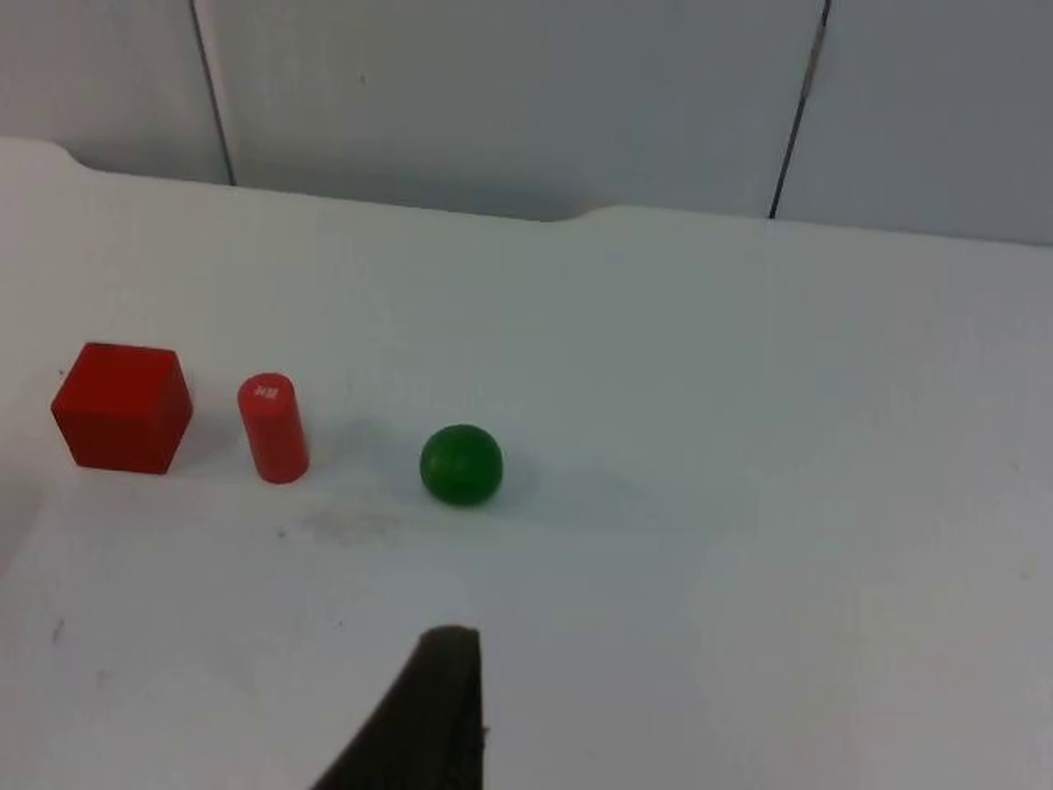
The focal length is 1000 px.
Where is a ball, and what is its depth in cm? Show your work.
Pixel: (459, 466)
Endpoints: (420, 465), (502, 465)
Apparent span = 502 - 420 = 82 px
Physical span: about 4.4 cm
Depth = focal length * physical span / apparent span = 1000 * 4.4 / 82 = 53.7 cm
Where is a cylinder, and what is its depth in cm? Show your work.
Pixel: (275, 428)
Endpoints: (247, 435), (301, 421)
Apparent span = sqrt((301 - 247)^2 + (435 - 421)^2) = 56 px
Physical span: about 2.8 cm
Depth = focal length * physical span / apparent span = 1000 * 2.8 / 56 = 50.0 cm
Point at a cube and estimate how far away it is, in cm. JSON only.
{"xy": [122, 407], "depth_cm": 52.1}
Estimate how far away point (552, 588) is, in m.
0.52
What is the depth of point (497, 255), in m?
0.69
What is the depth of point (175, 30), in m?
0.67
